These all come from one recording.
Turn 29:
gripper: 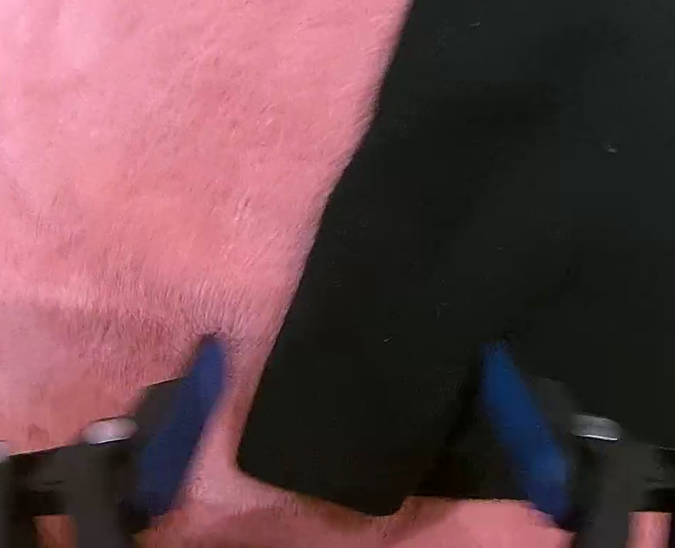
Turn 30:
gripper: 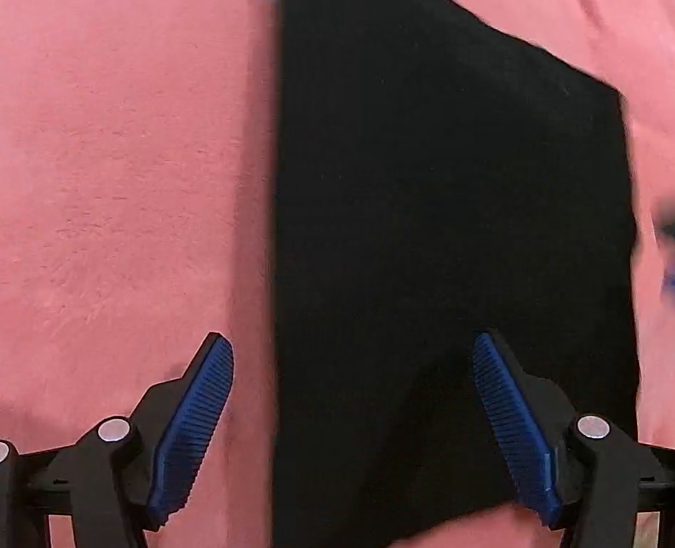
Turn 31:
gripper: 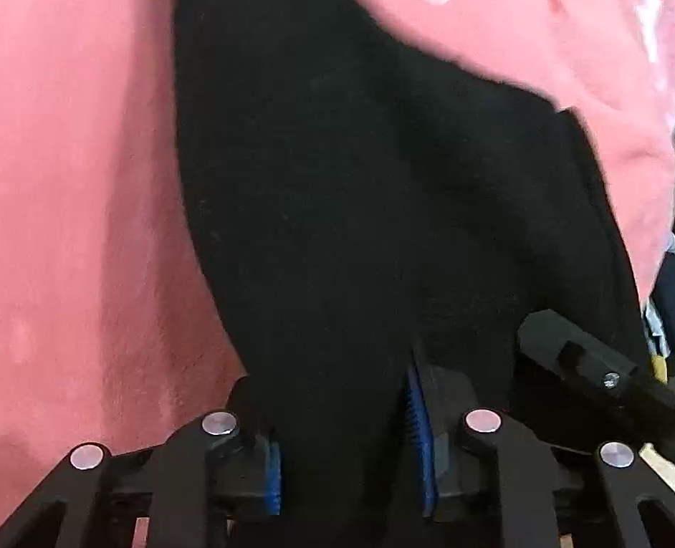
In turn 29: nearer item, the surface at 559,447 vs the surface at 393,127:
the surface at 559,447
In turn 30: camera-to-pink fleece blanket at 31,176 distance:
129 millimetres
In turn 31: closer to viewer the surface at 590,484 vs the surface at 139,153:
the surface at 590,484
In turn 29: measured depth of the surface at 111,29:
124 millimetres
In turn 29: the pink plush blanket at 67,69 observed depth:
122 millimetres
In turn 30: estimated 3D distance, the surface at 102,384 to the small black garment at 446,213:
147 millimetres
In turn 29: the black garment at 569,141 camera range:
135 millimetres
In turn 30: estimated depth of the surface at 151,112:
149 millimetres
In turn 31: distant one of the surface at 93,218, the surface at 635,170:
the surface at 635,170
